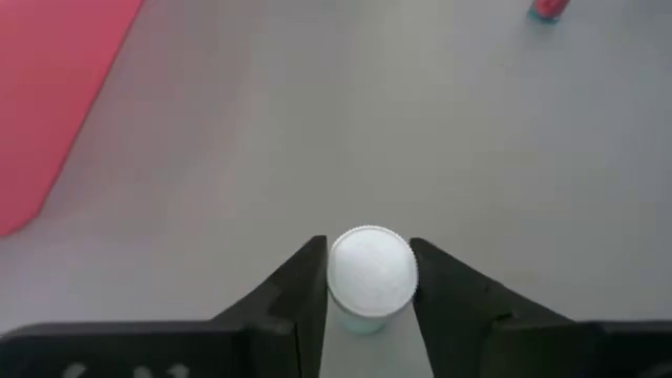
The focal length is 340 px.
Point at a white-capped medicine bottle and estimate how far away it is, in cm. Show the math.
Pixel: (370, 272)
Endpoints: (355, 228), (388, 318)
Size in pixels = sqrt((388 - 355)^2 + (318 - 228)^2) = 96 px
True size: about 2.6 cm
Depth = focal length * true size / size in pixels = 340 * 2.6 / 96 = 9.2 cm
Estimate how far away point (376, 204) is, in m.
0.17
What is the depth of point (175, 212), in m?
0.17
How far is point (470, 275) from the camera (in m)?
0.08
